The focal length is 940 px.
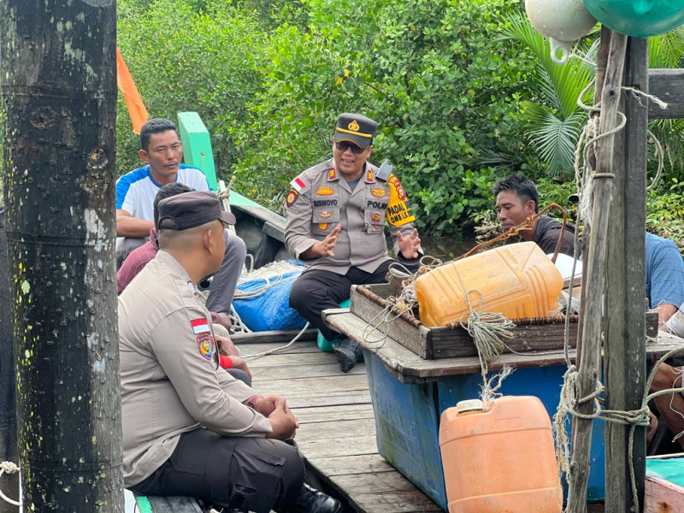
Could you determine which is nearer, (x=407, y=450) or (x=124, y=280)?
(x=407, y=450)

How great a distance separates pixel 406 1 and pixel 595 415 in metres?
6.90

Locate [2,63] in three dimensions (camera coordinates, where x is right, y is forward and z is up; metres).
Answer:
(-0.64, 1.77, 0.36)

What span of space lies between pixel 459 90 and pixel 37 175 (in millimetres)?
7760

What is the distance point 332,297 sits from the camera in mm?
5938

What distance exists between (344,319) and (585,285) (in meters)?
1.51

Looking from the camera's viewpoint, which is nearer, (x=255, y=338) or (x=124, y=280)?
(x=124, y=280)

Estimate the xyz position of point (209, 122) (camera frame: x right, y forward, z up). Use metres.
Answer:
(-2.03, 14.29, 2.04)

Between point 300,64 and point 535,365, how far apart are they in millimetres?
6618

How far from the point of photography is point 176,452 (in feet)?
11.1

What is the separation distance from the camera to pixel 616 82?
2852mm

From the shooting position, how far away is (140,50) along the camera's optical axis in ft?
49.1

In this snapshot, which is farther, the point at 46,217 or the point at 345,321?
the point at 345,321

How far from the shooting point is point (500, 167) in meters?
9.84

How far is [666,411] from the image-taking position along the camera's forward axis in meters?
4.07

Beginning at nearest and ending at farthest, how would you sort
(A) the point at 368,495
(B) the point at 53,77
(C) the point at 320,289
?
(B) the point at 53,77
(A) the point at 368,495
(C) the point at 320,289

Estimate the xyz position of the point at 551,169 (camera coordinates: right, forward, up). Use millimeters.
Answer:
(2016, 9031, 837)

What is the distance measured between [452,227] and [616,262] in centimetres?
713

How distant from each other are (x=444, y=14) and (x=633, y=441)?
6.82 meters

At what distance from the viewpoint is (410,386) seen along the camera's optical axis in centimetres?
371

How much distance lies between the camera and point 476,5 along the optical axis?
29.6ft

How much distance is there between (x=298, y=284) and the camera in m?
5.99

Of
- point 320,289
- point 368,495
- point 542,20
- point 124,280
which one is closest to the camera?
point 542,20
